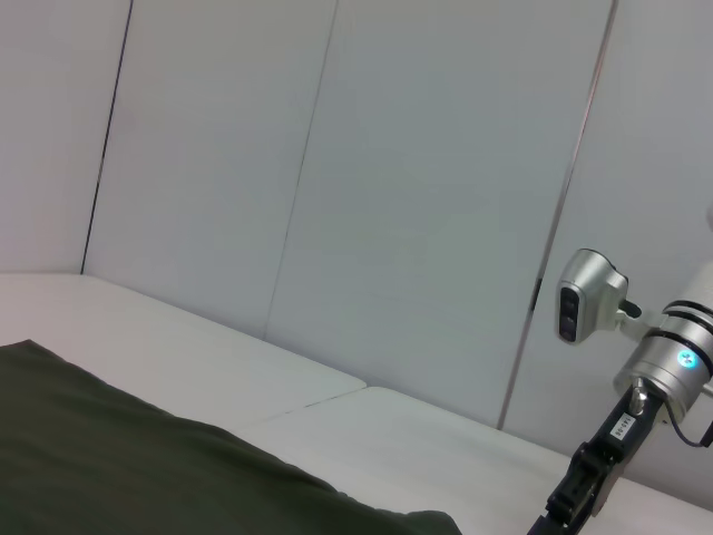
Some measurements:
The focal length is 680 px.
Distance from camera to the surface at (253, 165) minus distance to the surface at (647, 143): what is it (inches)?
Answer:
roughly 9.5 in
Distance from camera to the surface at (172, 295) minus distance to the surface at (386, 245): what is it (inches)?
Answer:
roughly 6.6 in
Tell me how far into the scene the surface at (526, 417) sits, measured from the camera. [inches]
Answer:
roughly 34.7 in
Camera distance of the surface at (496, 303) (inches)?
Answer:
roughly 35.3 in
Report the depth value at the surface at (602, 242). [inches]
Answer:
roughly 33.0 in
